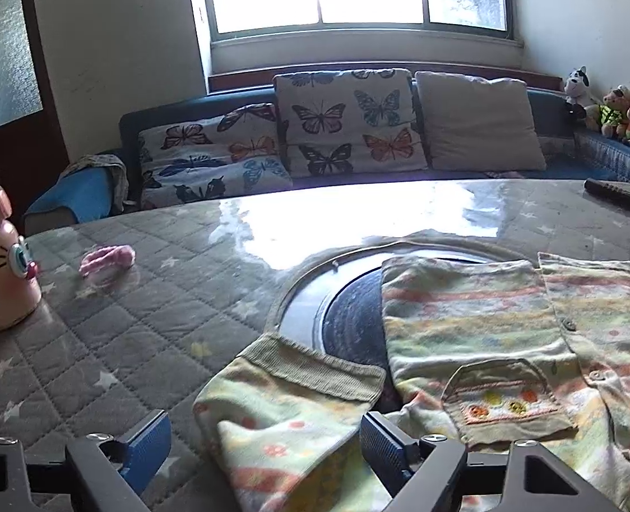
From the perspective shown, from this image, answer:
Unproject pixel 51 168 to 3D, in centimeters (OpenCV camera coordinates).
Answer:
(-141.0, -53.3, 192.1)

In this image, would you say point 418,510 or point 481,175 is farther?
point 481,175

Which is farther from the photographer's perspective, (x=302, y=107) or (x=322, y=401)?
(x=302, y=107)

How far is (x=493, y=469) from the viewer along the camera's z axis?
0.091m

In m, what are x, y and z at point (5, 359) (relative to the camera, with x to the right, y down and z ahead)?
(-0.287, 0.087, 0.301)

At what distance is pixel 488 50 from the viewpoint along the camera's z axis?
8.053 ft

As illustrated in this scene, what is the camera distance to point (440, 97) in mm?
1744

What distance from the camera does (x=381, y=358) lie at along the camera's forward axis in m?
0.293

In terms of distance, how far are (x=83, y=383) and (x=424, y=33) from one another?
2780mm

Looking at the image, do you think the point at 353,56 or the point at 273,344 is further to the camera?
the point at 353,56

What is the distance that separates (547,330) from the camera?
30.2cm

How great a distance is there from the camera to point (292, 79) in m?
1.696

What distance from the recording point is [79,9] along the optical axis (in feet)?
4.992

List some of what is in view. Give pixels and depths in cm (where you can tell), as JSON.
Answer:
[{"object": "pink hair band", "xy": [107, 260]}, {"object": "quilted table", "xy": [129, 327], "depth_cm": 33.6}, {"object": "small olive pocket", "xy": [508, 400], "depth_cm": 24.2}, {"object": "round black hob", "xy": [348, 310], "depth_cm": 34.8}]

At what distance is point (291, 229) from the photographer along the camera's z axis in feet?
1.606

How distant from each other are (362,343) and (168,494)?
17.7 cm

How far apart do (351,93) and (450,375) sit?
1627 mm

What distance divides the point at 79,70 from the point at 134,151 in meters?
0.561
